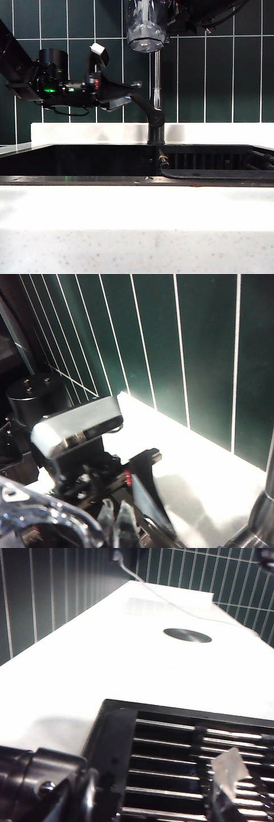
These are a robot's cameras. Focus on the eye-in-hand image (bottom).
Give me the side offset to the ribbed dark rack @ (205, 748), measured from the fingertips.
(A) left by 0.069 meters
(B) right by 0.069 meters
B
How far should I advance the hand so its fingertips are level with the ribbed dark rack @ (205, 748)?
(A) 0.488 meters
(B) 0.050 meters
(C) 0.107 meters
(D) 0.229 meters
D
